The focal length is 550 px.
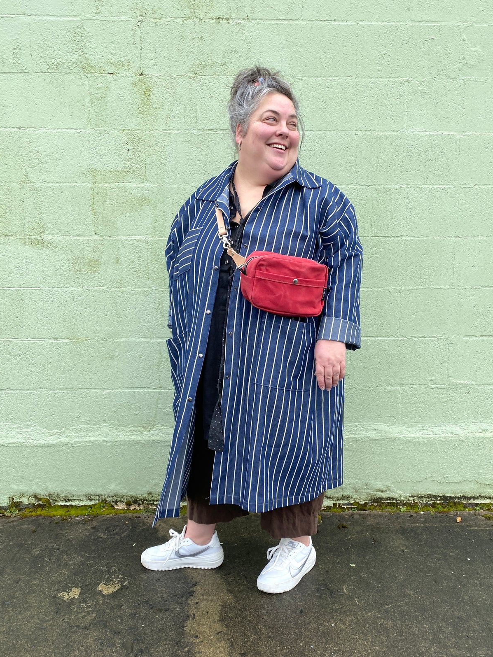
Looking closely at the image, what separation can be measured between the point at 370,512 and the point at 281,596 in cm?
82

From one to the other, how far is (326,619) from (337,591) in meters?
0.18

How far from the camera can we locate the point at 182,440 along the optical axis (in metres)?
2.09

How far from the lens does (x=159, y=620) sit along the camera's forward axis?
2071 millimetres

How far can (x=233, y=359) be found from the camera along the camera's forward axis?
6.66 feet

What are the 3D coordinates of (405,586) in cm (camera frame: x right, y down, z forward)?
(65, 106, 223)

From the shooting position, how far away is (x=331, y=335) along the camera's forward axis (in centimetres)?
199

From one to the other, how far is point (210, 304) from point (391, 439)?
1.37 metres

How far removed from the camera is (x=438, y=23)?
2.51m

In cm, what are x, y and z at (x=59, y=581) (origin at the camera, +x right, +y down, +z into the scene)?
(-78, 105, 230)

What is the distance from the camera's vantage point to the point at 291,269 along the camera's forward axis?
6.31ft

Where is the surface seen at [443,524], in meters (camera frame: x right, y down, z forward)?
(0.97, 0.97, 2.69)

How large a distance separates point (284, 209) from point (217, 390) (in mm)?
718

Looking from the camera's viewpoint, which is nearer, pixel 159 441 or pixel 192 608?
pixel 192 608

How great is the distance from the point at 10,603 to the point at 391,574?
1.54m

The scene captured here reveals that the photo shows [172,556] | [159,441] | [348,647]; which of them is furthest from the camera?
[159,441]

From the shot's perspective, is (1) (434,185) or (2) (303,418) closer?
(2) (303,418)

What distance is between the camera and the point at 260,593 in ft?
7.26

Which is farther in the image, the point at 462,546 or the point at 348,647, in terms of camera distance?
the point at 462,546

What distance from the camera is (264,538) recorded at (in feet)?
8.54

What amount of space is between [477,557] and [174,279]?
1.80 metres

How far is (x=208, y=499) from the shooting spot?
2.29 meters

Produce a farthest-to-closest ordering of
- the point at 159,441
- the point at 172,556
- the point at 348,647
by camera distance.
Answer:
the point at 159,441
the point at 172,556
the point at 348,647
